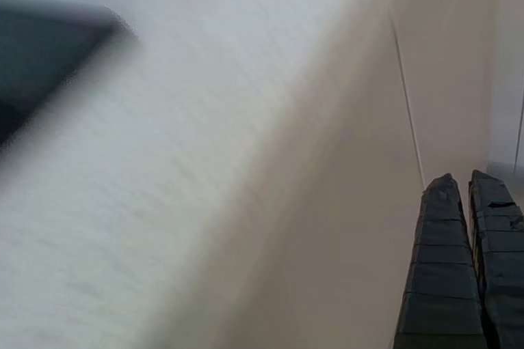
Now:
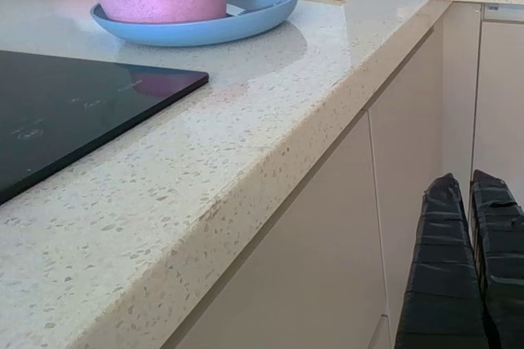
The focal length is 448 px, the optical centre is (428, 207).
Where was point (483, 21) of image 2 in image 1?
out of view
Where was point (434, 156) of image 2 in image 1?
[482, 24]
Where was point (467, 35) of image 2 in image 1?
out of view
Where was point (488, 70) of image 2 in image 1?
out of view
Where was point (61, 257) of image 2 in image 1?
out of view
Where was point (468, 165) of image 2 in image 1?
out of view
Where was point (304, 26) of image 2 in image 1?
out of view
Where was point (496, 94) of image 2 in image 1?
out of view
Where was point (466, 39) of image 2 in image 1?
out of view
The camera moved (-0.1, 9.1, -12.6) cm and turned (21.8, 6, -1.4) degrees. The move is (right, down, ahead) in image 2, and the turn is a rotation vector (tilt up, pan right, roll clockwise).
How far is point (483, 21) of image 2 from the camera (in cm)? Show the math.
In image 1: out of view, so can't triangulate
Estimated depth ≈ 73.8 cm
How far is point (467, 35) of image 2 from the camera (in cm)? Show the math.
In image 1: out of view, so can't triangulate
Estimated depth ≈ 76.1 cm
